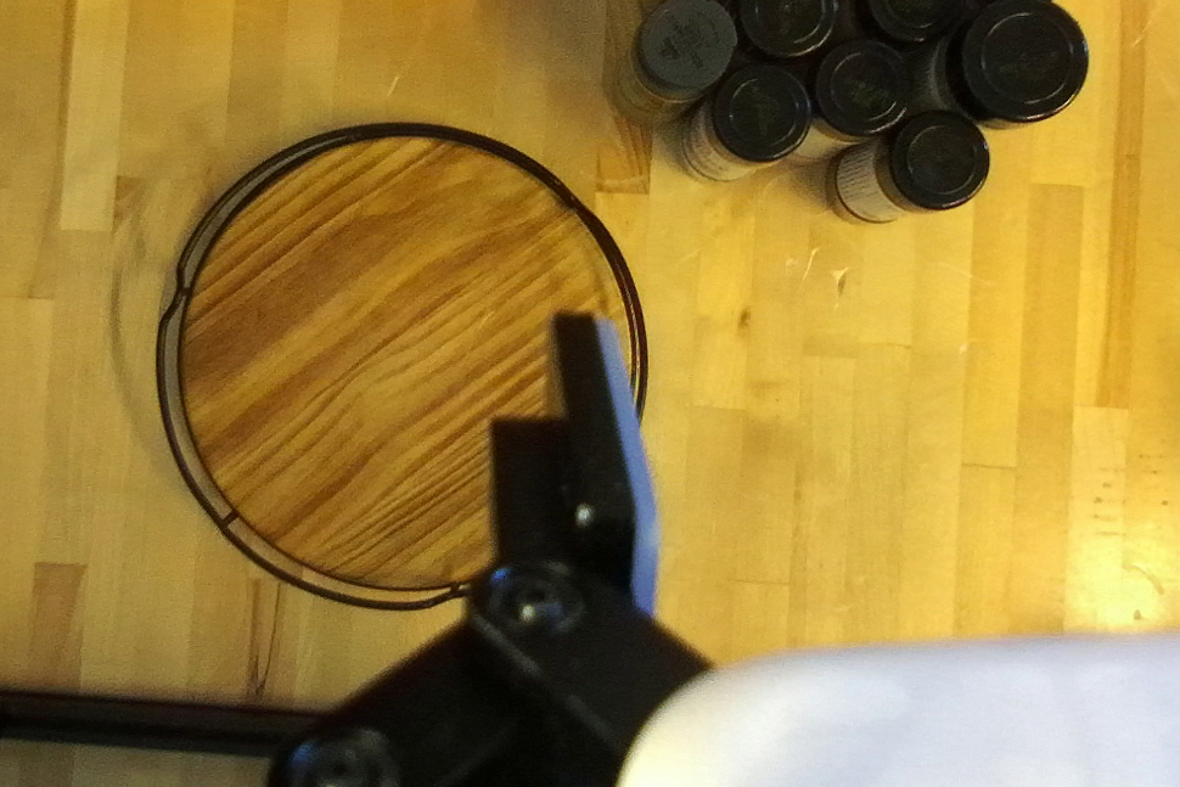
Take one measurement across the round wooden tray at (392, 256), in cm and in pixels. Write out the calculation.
True size ≈ 24.5 cm
Edges: (223, 529), (542, 166)
Apparent size = √((542 - 223)² + (529 - 166)²) = 483 px
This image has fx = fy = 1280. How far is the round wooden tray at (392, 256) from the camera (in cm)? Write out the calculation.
Depth = focal length · true size / apparent size = 1280 · 24.5 / 483 = 64.9 cm
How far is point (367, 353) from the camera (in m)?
0.647
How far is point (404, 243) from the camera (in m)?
0.648
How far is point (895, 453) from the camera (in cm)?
66.6
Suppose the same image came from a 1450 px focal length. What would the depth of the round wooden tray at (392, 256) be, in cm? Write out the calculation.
Depth = focal length · true size / apparent size = 1450 · 24.5 / 483 = 73.6 cm
